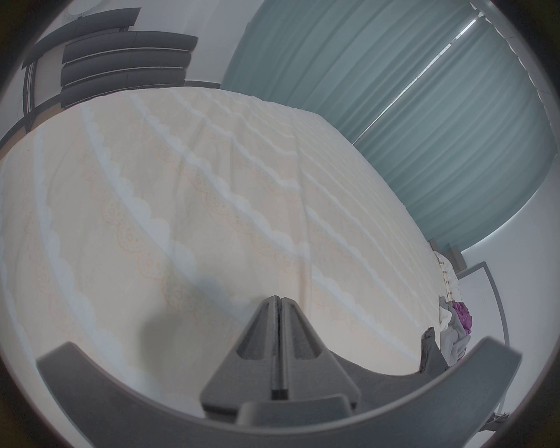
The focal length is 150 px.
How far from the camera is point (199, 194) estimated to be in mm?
127

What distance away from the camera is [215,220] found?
0.402ft

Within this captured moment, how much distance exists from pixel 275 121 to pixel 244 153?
21.7 centimetres

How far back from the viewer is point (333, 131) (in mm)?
778

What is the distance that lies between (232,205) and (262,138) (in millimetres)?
171

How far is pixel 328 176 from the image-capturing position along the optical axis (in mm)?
300

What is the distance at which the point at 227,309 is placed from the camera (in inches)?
3.62

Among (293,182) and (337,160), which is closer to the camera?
(293,182)

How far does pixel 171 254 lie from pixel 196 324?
1.97 inches

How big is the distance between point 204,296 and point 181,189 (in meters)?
0.093

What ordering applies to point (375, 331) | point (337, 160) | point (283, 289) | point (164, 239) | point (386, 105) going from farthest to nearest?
point (386, 105), point (337, 160), point (375, 331), point (283, 289), point (164, 239)

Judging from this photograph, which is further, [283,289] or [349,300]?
[349,300]

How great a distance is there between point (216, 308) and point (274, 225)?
0.303 ft

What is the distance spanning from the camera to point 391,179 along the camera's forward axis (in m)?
1.091

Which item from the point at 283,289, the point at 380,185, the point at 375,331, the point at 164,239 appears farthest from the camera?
the point at 380,185

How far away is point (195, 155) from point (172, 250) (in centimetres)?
11.2

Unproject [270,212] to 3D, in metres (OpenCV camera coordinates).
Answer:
(-0.010, -0.012, 0.161)

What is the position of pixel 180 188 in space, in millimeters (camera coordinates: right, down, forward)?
(-89, -32, 119)

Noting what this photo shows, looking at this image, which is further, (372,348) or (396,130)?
(396,130)

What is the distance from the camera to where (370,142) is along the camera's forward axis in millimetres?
1032

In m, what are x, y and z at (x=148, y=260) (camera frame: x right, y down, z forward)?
(-0.087, 0.024, 0.079)

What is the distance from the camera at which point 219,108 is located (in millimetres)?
232

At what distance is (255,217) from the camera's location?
14.7 cm
